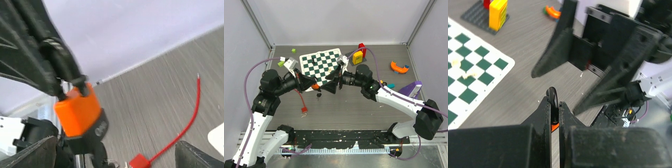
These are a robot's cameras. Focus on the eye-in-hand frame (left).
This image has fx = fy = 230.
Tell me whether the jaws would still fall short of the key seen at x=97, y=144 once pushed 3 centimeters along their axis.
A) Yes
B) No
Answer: B) No
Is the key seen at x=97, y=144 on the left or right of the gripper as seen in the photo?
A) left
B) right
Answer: A) left
